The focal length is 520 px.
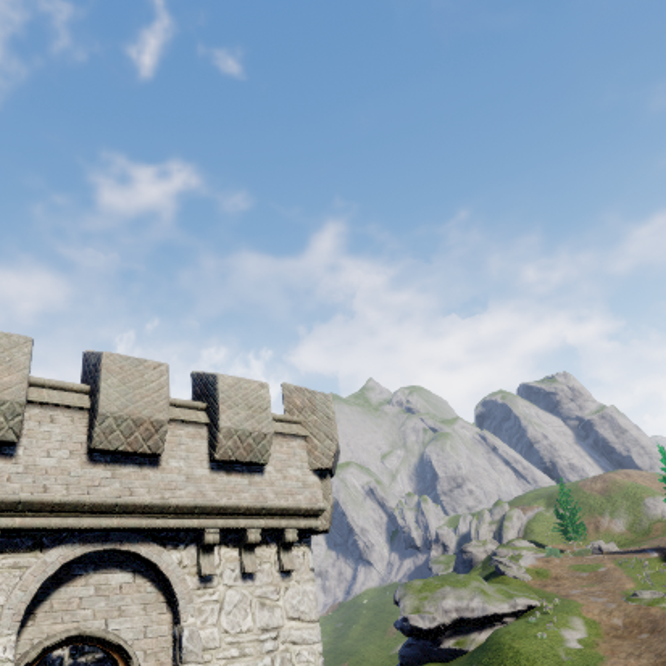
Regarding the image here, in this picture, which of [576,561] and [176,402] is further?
[576,561]

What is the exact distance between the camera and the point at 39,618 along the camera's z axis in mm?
7864

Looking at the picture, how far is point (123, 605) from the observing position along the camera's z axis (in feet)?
28.7

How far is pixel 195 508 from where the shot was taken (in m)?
9.66

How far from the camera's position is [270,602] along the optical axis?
10465mm

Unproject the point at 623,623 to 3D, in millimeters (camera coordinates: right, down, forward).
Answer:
(23229, 23951, 44421)

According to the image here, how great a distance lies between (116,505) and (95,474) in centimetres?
66

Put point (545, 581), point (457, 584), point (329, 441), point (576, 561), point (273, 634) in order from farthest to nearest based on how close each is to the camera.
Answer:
point (576, 561) → point (545, 581) → point (457, 584) → point (329, 441) → point (273, 634)

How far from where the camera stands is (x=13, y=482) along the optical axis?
765 cm

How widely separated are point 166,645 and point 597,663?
130 ft

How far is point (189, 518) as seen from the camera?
963 cm

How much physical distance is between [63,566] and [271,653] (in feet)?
14.8

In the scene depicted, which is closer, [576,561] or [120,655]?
[120,655]

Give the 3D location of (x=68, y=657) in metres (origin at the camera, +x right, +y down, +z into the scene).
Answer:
(-7.71, 9.48, 13.72)

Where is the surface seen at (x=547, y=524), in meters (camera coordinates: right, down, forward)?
(31.95, 29.79, 82.27)

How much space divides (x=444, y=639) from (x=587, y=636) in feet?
45.3

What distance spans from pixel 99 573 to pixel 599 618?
163 feet

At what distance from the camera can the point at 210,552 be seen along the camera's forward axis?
9864mm

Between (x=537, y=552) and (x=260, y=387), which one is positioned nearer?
(x=260, y=387)

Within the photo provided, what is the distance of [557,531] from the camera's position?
74105mm

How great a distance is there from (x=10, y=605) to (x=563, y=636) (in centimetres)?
4647

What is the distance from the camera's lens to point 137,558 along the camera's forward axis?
9.17 metres

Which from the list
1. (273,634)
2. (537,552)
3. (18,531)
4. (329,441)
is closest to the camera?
(18,531)
